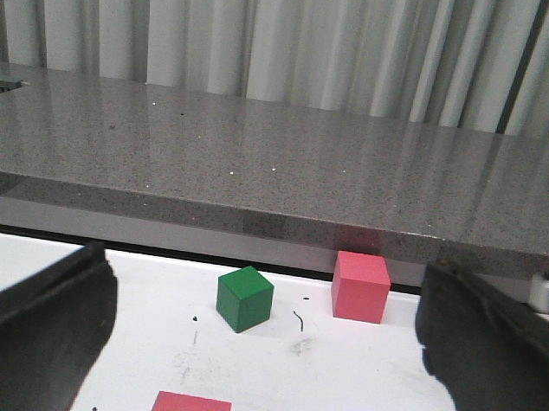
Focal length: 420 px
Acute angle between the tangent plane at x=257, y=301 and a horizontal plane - 88°
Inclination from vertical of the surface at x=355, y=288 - 1°
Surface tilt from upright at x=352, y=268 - 89°
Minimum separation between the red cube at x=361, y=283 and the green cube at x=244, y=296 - 8.0 centimetres
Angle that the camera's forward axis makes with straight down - 63°
